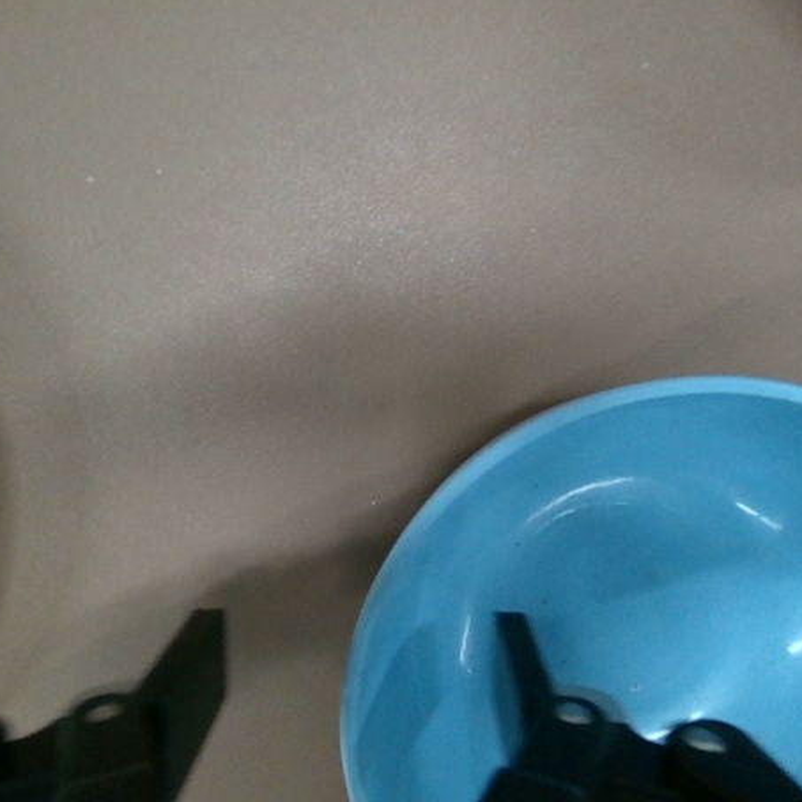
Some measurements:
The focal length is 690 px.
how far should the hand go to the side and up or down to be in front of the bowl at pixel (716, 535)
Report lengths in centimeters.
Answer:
8.4 cm right, 2.7 cm up
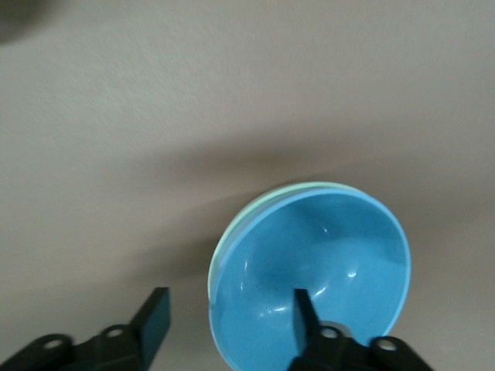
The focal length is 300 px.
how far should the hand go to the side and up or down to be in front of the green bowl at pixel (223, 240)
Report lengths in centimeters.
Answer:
0.7 cm left, 2.7 cm up
